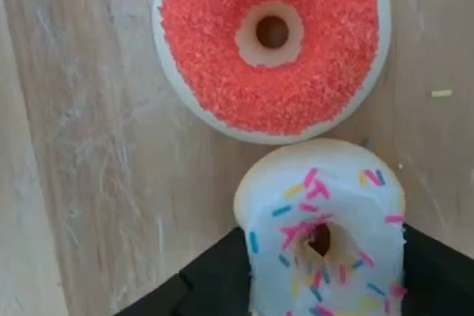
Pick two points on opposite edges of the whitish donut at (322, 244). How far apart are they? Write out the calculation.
Real span ~ 3.5 cm
Edge pixels: (249, 256), (401, 229)
Apparent span = sqrt((401 - 249)**2 + (256 - 229)**2) = 154 px
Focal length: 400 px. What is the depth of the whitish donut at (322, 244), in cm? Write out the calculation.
Distance from the camera = focal length * real span / apparent span = 400 * 3.5 / 154 = 9.1 cm
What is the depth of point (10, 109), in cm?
9.8
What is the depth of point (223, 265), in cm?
8.0
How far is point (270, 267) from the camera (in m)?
0.089
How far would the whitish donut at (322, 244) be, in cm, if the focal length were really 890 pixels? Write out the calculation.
Distance from the camera = focal length * real span / apparent span = 890 * 3.5 / 154 = 20.2 cm
